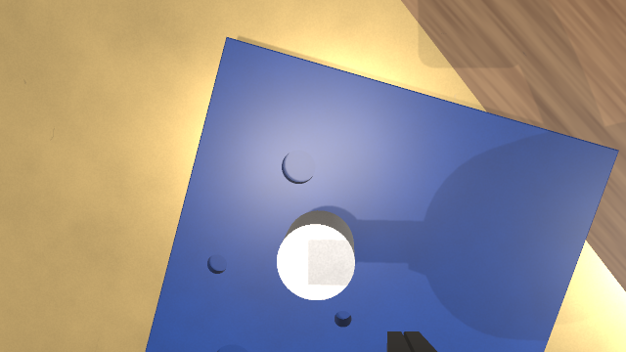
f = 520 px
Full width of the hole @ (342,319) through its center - 0.3 inches
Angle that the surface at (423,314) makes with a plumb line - 90 deg
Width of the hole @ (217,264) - 0.3 inches
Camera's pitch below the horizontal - 82 deg
